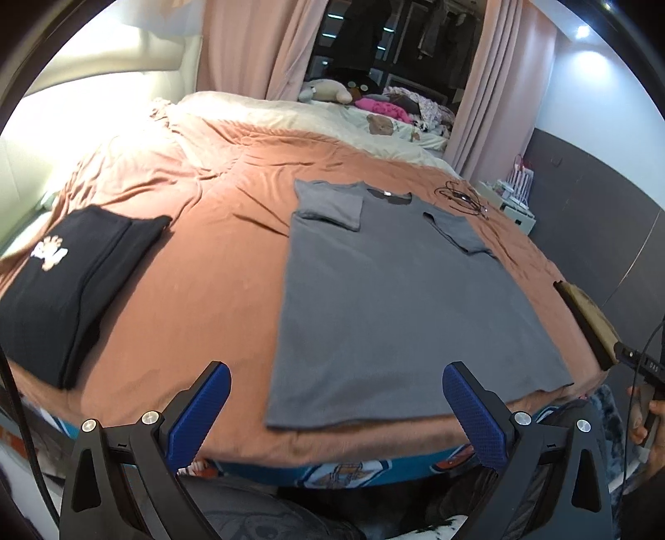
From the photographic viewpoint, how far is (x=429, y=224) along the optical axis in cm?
65.0

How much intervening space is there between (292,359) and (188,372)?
11.5 centimetres

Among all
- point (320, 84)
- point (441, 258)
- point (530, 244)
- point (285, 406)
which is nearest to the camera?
point (285, 406)

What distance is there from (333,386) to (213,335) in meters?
0.147

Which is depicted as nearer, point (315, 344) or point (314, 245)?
point (315, 344)

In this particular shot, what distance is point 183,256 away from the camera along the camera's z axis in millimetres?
353

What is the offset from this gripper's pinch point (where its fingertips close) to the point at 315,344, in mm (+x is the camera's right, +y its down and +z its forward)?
(-22, 30, 157)

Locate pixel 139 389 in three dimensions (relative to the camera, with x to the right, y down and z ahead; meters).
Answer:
(-0.201, 0.105, 0.193)

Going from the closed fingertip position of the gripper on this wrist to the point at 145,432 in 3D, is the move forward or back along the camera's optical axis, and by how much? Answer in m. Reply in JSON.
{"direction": "back", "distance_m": 0.077}

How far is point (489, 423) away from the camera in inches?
2.47

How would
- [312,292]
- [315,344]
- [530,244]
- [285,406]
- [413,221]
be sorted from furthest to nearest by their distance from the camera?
[530,244]
[413,221]
[312,292]
[315,344]
[285,406]

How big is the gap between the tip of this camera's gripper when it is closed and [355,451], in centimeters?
15.5

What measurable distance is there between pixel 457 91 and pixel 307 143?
1.752 meters

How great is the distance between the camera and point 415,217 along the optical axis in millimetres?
659

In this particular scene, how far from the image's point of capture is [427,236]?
1.911ft

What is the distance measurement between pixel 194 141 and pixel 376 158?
0.739 metres

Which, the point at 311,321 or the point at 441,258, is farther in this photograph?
the point at 441,258

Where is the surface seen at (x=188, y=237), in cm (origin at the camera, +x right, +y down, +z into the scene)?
(-25.4, -8.6, 39.1)

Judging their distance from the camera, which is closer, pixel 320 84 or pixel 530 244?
pixel 530 244

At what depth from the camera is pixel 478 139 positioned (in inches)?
55.68

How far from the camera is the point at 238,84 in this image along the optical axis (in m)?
1.159

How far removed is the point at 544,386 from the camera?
29.4cm

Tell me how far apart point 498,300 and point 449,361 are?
8.98 inches

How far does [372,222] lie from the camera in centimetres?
56.8

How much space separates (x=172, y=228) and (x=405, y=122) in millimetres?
1724

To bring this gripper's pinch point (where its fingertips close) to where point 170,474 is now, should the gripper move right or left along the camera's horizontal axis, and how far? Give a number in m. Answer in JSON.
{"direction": "left", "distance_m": 0.041}

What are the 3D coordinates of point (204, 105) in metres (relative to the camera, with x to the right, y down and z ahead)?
(-0.624, -0.872, 0.885)
